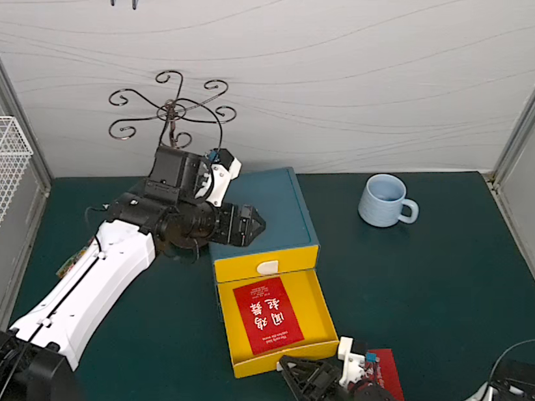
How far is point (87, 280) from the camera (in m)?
0.514
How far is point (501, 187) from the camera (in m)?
1.281
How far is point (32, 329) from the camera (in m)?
0.464
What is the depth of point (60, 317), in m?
0.477
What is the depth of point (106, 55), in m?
1.006
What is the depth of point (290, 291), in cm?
92.6
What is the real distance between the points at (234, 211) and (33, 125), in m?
0.673
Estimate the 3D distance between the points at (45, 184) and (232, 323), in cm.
68.1
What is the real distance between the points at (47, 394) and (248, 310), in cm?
50.0
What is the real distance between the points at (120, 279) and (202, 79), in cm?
53.8
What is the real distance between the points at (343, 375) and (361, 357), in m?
0.054
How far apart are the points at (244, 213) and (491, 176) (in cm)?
83.7
